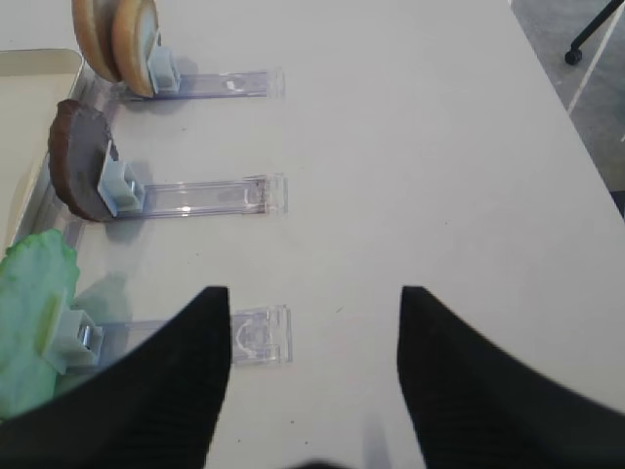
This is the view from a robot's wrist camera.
The surface at (x=62, y=408) appears at a camera distance of 6.6 centimetres.
The range from the camera to the surface at (x=382, y=188) is 40.9 centimetres.
The estimated depth of the surface at (x=189, y=406) from the camera is 8.8 centimetres.
